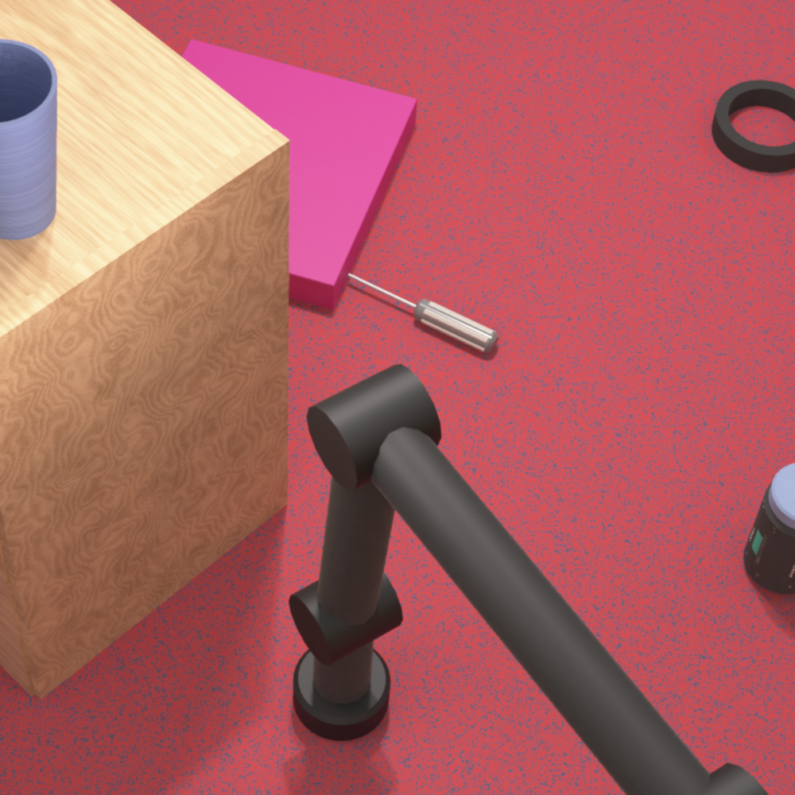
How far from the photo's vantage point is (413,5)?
1976 millimetres

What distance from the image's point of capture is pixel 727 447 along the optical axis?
1.673 m

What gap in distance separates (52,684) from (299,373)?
35.9cm

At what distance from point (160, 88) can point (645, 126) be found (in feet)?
2.371

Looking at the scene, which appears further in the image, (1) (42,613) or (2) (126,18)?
(1) (42,613)

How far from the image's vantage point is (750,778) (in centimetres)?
107.2

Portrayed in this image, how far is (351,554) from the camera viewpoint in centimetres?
128.6

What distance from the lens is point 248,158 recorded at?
125.8cm

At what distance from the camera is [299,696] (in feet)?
4.848

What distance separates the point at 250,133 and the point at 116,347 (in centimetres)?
16.3

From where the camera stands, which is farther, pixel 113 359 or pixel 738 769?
pixel 113 359

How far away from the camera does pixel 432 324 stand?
172.1 cm

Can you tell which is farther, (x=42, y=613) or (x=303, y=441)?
(x=303, y=441)

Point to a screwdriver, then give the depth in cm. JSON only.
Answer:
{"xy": [446, 321], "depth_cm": 171.4}

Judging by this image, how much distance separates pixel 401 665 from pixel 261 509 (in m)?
0.173

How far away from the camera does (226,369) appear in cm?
139.7

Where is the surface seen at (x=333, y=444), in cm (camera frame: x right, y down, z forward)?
(-3.8, 2.8, 117.4)

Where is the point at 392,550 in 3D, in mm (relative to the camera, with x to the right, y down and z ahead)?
(-4, 125, 1596)
